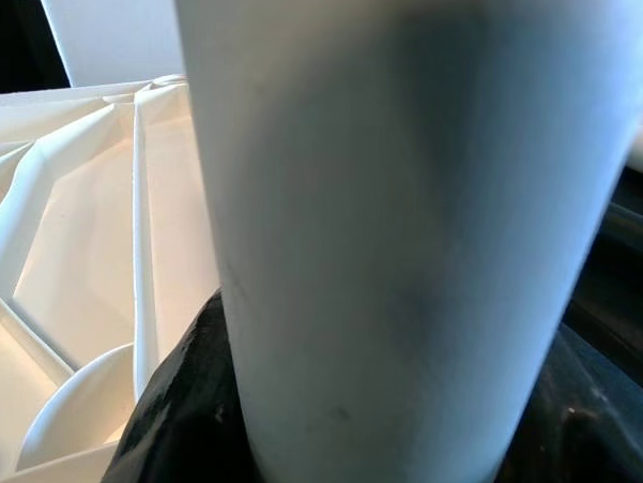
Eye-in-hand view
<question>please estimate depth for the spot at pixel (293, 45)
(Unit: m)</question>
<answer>0.046m</answer>
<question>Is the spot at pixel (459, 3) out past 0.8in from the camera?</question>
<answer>yes</answer>
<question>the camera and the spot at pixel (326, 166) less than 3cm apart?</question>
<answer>no</answer>
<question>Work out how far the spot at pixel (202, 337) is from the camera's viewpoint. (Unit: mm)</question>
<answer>65mm</answer>
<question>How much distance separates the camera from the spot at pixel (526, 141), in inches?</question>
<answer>1.8in</answer>
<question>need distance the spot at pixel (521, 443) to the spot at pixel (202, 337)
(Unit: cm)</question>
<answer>4.8cm</answer>
